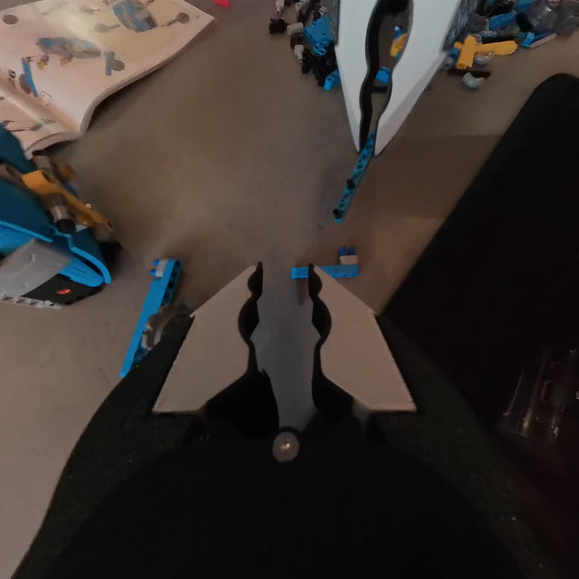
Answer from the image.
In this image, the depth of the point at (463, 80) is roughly 25.5cm.
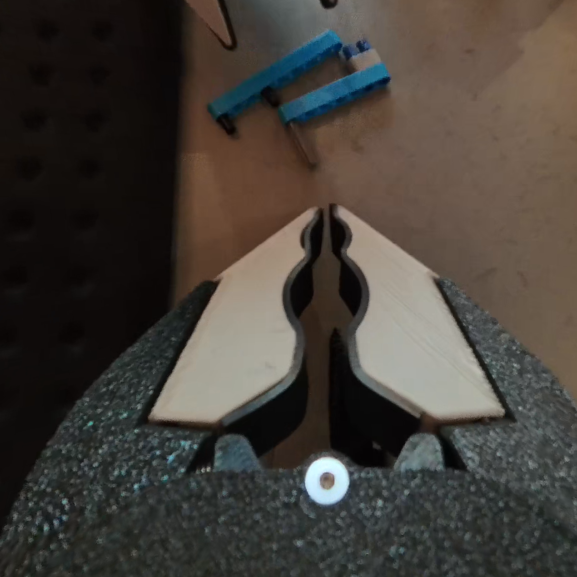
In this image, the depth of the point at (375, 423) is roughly 7.4cm.
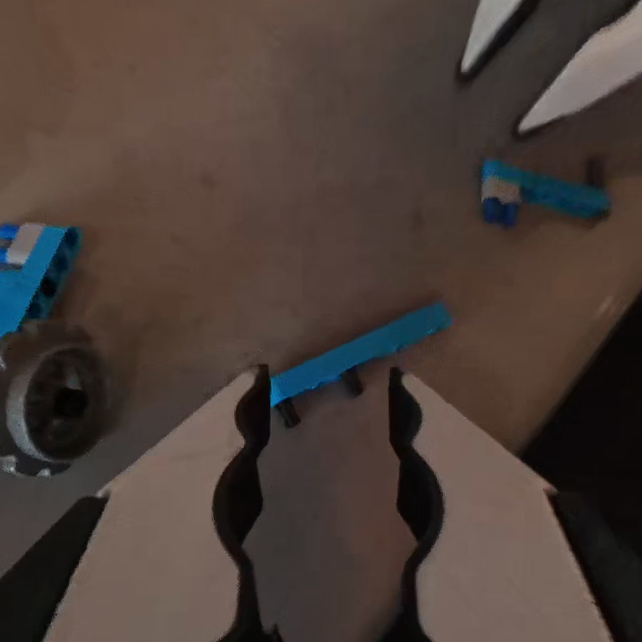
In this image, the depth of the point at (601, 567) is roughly 7.4cm.
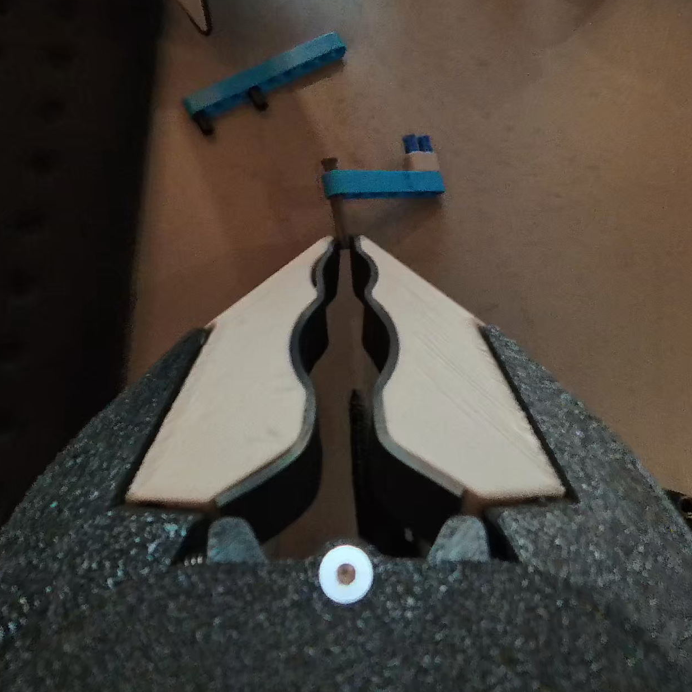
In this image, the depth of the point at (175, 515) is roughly 6.5cm.
